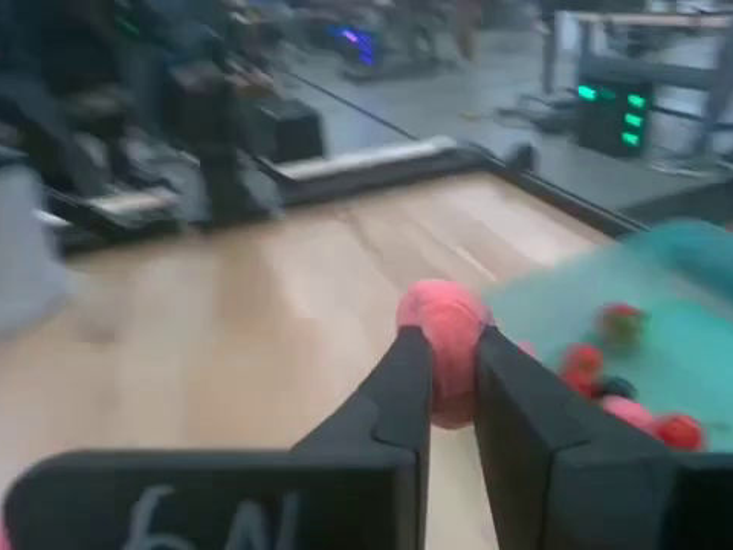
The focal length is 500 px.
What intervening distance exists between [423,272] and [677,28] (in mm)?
3488

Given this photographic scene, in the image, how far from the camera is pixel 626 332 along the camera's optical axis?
33.7 centimetres

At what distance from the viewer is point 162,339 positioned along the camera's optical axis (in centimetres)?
43.5

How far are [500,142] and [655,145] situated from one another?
106.2 centimetres

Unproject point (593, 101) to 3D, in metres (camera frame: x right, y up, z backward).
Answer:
(1.572, 1.202, -3.302)

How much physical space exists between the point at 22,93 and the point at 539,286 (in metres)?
0.372

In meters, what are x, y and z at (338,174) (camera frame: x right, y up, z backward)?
(-0.039, 0.143, -0.716)

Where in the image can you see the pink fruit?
[440,332]

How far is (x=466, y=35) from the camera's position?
16.530 feet

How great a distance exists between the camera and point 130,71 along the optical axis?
0.368 meters

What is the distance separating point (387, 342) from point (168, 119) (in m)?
0.235

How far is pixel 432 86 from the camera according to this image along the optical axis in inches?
192.00

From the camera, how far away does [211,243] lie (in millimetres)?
591

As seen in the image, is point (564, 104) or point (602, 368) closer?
point (602, 368)

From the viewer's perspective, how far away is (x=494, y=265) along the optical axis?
483 millimetres

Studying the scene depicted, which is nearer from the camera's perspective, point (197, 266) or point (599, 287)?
point (599, 287)

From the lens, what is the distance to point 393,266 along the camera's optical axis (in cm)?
50.1
